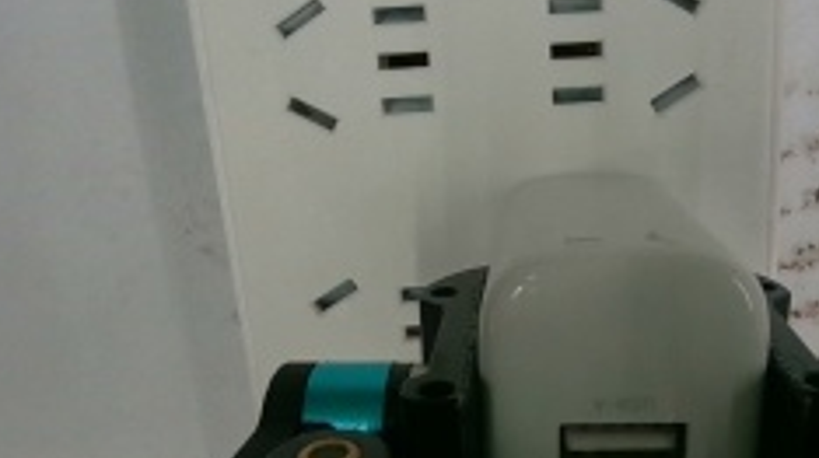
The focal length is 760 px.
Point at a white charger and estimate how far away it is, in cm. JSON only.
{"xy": [624, 347], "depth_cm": 8.0}
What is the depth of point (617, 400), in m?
0.082
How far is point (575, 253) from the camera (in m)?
0.077
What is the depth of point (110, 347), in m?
0.155
